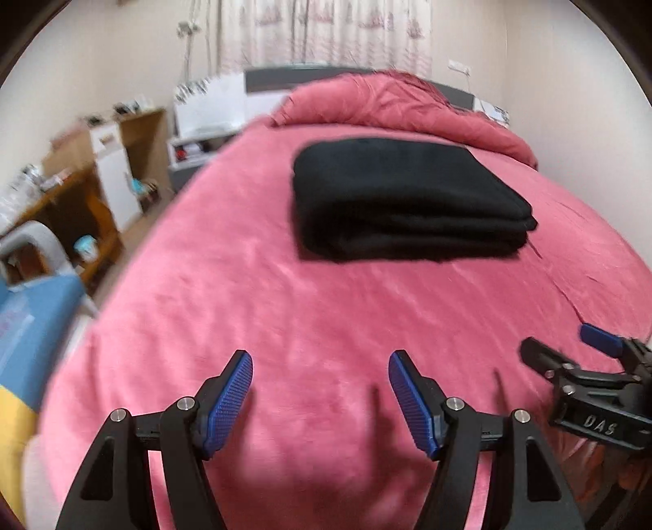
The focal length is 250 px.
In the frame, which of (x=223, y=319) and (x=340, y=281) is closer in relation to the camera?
(x=223, y=319)

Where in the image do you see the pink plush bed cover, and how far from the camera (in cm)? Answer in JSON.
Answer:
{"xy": [318, 318], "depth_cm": 18.3}

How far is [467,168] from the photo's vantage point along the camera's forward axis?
271mm

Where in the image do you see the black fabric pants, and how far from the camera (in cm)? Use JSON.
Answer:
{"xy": [401, 200], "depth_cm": 20.0}

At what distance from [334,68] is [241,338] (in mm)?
1935

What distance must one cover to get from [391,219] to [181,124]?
195.3cm

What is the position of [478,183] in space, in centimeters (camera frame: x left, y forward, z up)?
(-19.4, 24.5, 12.3)

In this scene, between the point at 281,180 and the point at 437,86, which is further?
the point at 437,86

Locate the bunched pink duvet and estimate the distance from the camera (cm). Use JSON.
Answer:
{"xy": [399, 106], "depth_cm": 93.9}

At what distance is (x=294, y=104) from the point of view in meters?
0.895

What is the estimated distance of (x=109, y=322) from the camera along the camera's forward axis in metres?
0.174

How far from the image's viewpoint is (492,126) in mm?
973

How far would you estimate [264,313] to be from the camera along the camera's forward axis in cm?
18.6

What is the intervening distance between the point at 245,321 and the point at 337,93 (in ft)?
3.787

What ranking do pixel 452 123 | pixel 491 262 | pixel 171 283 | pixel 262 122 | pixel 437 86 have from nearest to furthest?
1. pixel 171 283
2. pixel 491 262
3. pixel 452 123
4. pixel 262 122
5. pixel 437 86

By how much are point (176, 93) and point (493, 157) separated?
2.047 m

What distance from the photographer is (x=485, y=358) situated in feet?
0.516

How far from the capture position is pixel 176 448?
0.163ft

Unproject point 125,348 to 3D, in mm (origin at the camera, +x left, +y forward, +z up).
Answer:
(162, 155, -55)

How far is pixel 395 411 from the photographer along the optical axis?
13.1 centimetres
